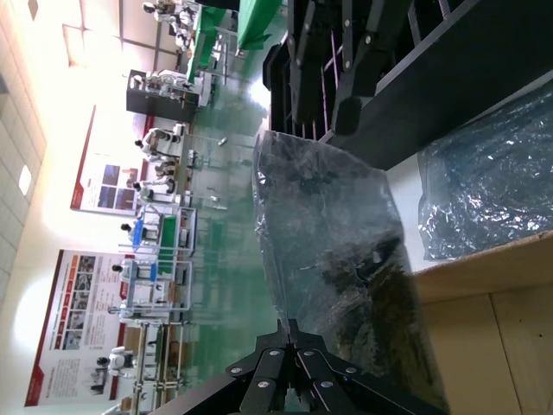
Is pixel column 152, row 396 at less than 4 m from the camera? No.
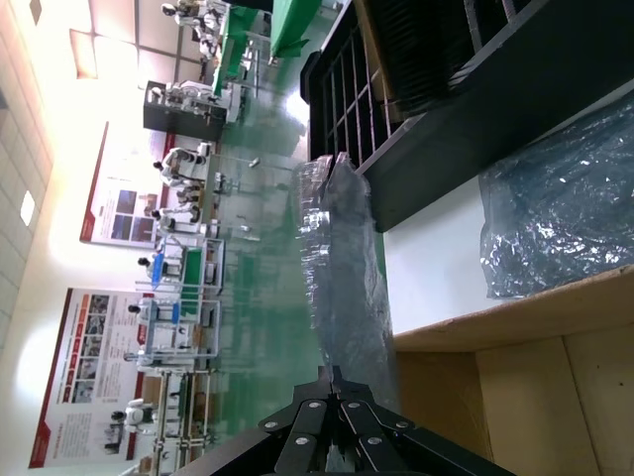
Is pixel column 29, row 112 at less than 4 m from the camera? No.
